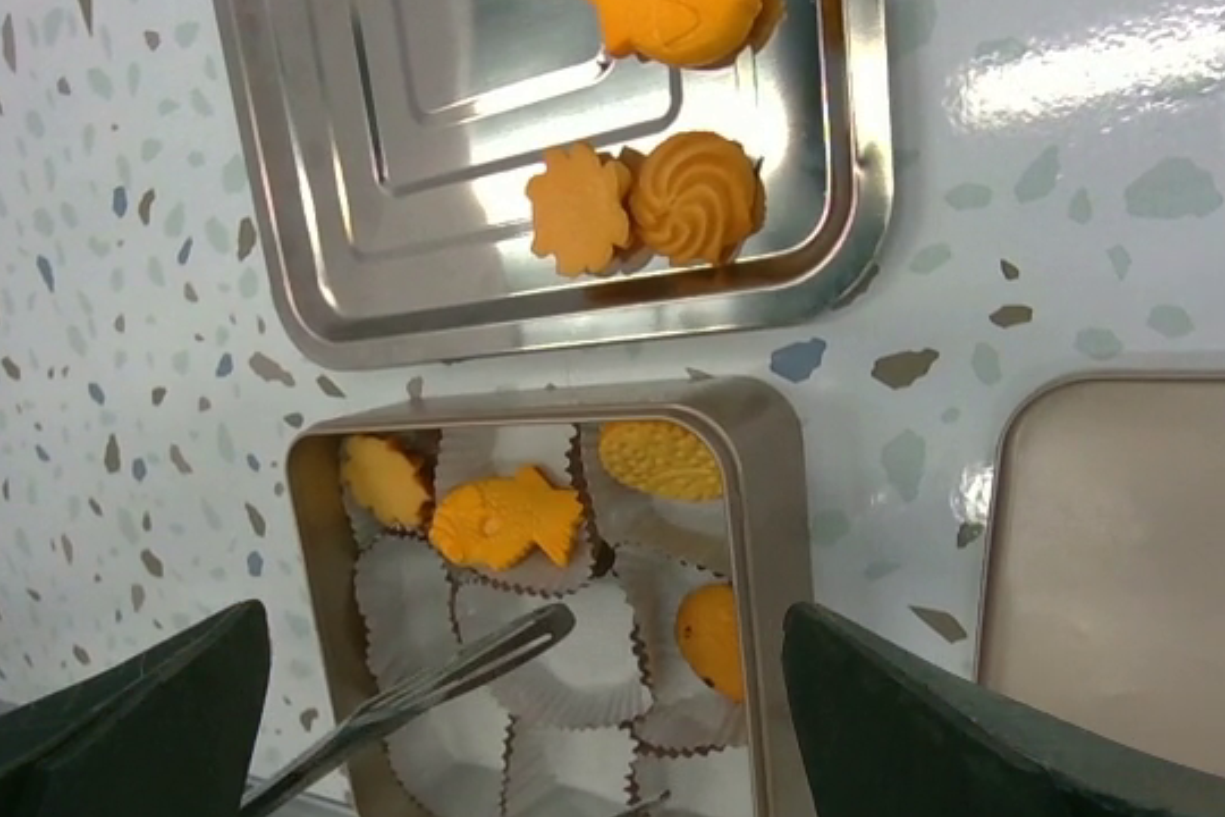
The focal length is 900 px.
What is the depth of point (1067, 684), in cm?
26.2
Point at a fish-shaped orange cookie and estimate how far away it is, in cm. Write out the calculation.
Position in the image: (493, 520)
Opposite edges: (502, 477), (508, 565)
Span in the image = √((508 − 502)² + (565 − 477)²) = 88 px
Physical span ≈ 3.3 cm
Depth = focal length × physical span ÷ span in the image = 900 × 3.3 ÷ 88 = 33.8 cm
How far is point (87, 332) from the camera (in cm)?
49.7
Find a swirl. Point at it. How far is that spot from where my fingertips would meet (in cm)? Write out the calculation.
Where the fingertips would meet: at (524, 625), depth ≈ 14.9 cm
Swirl: at (699, 198), depth ≈ 27.1 cm
Ahead = object depth − fingertip depth = 27.1 − 14.9 = 12.2 cm
Right of the fingertips ≈ 5.2 cm
Down from the fingertips ≈ -11.5 cm
Distance = √(ahead² + right² + down²) = √(12.2² + 5.2² + (-11.5)²) = 17.6 cm
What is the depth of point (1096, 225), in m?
0.23
